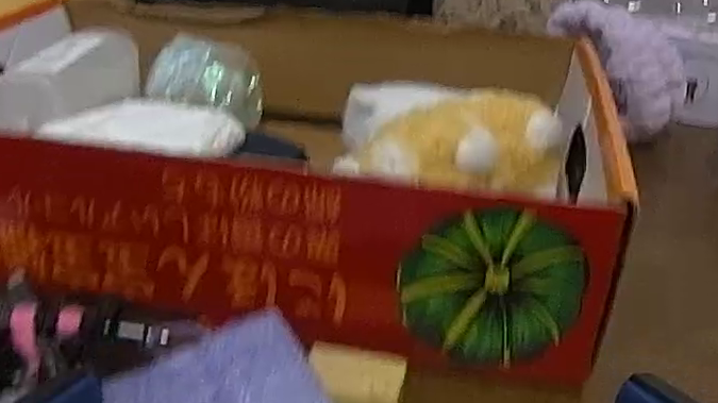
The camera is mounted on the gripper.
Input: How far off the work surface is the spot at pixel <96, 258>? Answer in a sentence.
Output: Measured up from the work surface, the spot at pixel <96, 258> is at 2.7 cm.
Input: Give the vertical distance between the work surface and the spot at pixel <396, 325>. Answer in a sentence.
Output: The spot at pixel <396, 325> is 2.0 cm above the work surface.
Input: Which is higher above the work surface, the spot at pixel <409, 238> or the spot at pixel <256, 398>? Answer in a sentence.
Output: The one that's higher is the spot at pixel <409, 238>.
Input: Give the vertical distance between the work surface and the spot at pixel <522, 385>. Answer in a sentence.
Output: Relative to the work surface, the height of the spot at pixel <522, 385> is 0.0 cm.
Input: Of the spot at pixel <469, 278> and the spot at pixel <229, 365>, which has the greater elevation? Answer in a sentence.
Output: The one that's higher is the spot at pixel <469, 278>.
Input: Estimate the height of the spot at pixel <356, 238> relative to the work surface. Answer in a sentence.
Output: Measured up from the work surface, the spot at pixel <356, 238> is at 5.0 cm.
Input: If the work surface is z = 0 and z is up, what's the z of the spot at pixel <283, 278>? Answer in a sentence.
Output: Relative to the work surface, the height of the spot at pixel <283, 278> is 3.1 cm.
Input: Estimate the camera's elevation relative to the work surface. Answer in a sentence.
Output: The camera is 16.6 cm above the work surface.
